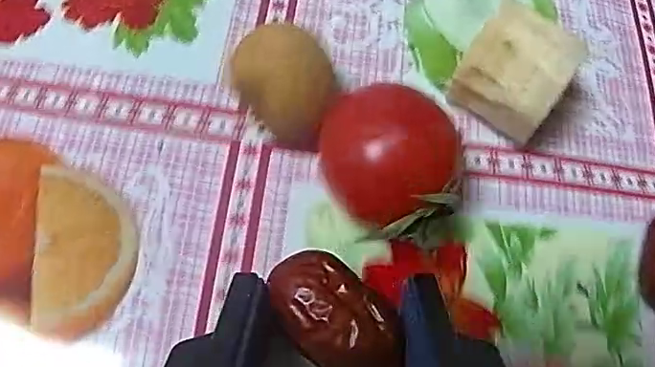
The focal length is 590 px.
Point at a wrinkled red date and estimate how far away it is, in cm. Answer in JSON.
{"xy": [332, 316], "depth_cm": 11.1}
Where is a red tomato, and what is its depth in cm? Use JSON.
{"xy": [391, 148], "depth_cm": 12.1}
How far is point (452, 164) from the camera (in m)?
0.124
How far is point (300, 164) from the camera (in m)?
0.146
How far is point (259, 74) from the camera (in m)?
0.134
